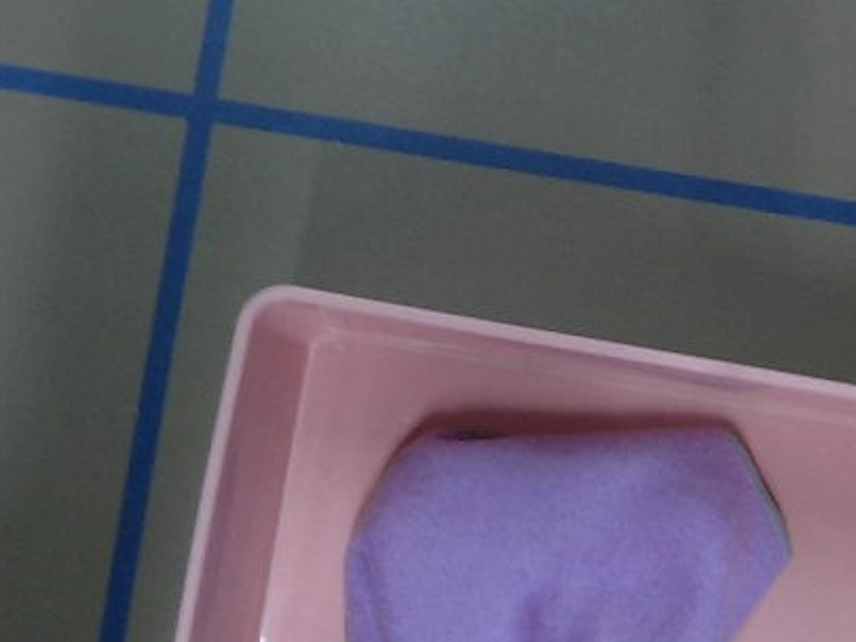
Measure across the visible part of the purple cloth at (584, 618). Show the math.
Physical span ≈ 15.3 cm
Edge pixels: (345, 618), (747, 618)
Span in the image = 747 − 345 = 402 px
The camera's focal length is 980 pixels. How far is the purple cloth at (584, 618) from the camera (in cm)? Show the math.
Distance = focal length × physical span / span in the image = 980 × 15.3 / 402 = 37.3 cm
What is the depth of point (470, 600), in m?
0.365
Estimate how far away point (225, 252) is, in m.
0.398
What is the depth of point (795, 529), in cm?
39.3
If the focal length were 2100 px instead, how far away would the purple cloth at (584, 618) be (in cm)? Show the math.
Distance = focal length × physical span / span in the image = 2100 × 15.3 / 402 = 79.9 cm
